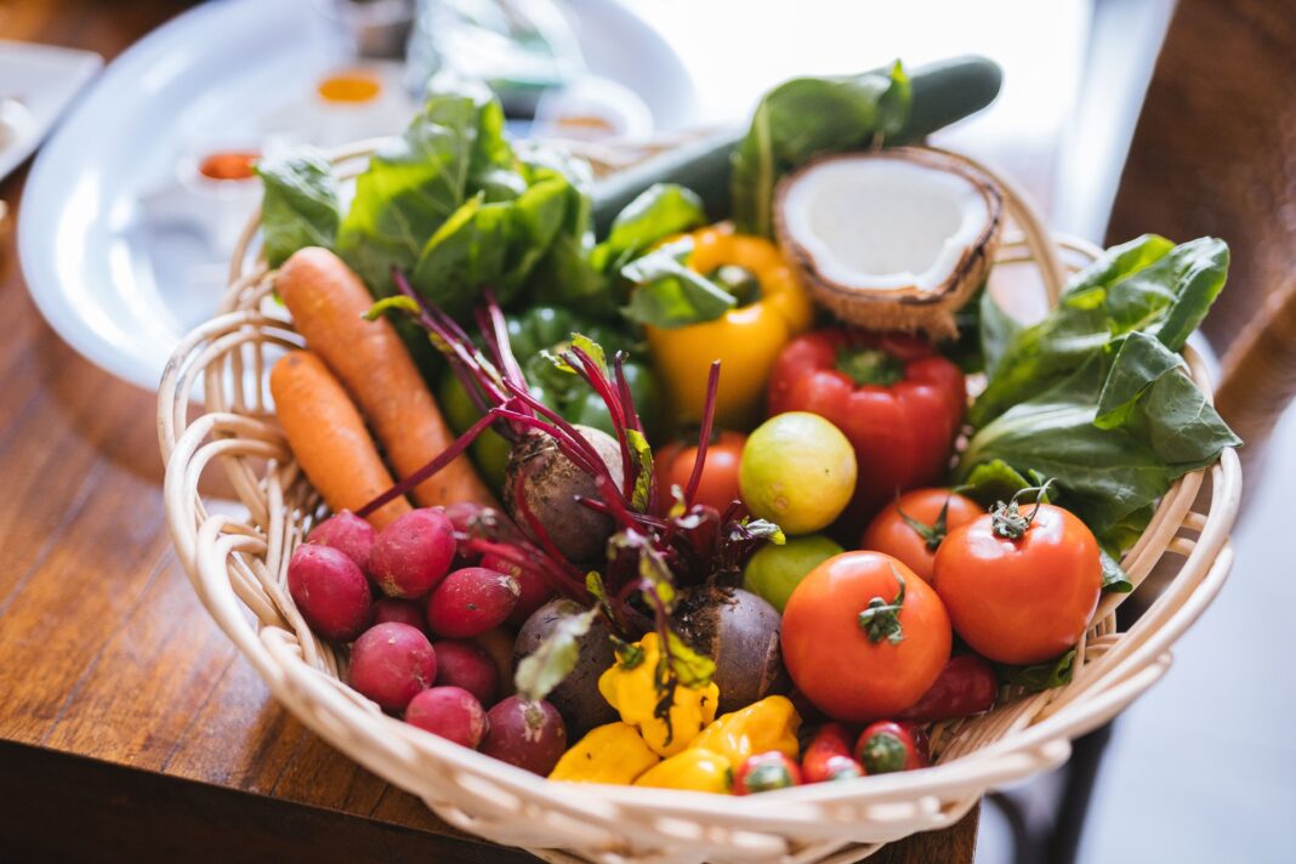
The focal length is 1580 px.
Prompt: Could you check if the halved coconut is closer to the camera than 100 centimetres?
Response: yes

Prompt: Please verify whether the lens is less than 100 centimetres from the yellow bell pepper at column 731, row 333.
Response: yes

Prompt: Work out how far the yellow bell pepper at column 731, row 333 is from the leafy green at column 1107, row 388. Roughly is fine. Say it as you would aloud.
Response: sixteen centimetres

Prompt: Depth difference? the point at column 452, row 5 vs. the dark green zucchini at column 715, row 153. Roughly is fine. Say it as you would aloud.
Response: twenty-one centimetres

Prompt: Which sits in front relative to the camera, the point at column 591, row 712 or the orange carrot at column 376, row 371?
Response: the point at column 591, row 712

